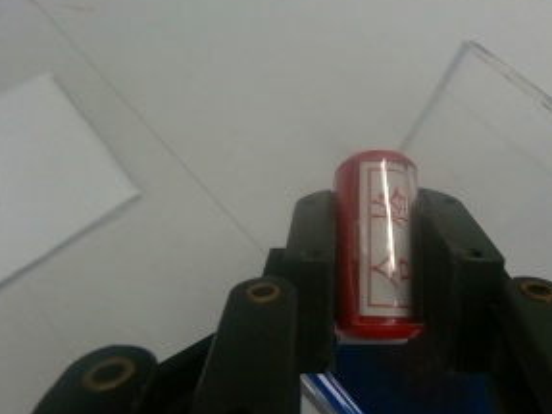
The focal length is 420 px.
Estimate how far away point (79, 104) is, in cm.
24.0
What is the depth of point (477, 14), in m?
0.30
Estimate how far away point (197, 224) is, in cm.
21.2
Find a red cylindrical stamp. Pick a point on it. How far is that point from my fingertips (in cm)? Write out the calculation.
Where the fingertips would meet: pixel (370, 226), depth ≈ 11.2 cm
Red cylindrical stamp: pixel (376, 176), depth ≈ 9.6 cm
Forward = object depth − fingertip depth = 9.6 − 11.2 = -1.6 cm
Right of the fingertips ≈ 0.0 cm
Down from the fingertips ≈ -1.2 cm
Total distance = √(forward² + right² + down²) = √((-1.6)² + 0.0² + (-1.2)²) = 2.0 cm
